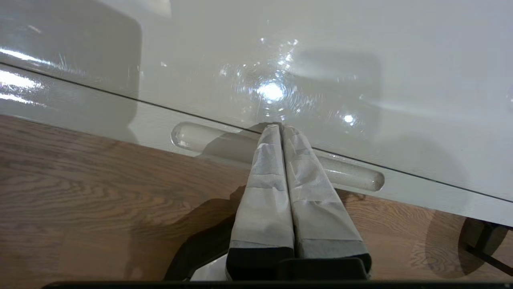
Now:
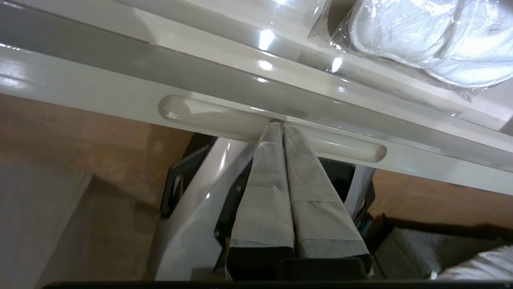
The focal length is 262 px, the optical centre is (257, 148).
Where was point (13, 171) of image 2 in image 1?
out of view
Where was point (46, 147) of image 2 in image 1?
out of view
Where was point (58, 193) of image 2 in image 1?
out of view
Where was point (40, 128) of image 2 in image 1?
out of view
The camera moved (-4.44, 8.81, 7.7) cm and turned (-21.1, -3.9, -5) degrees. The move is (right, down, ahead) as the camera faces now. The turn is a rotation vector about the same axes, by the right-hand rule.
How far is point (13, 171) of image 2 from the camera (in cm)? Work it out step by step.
In image 1: out of view, so can't triangulate
Estimated depth ≈ 73.5 cm
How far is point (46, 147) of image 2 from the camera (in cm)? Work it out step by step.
In image 1: out of view, so can't triangulate
Estimated depth ≈ 74.4 cm
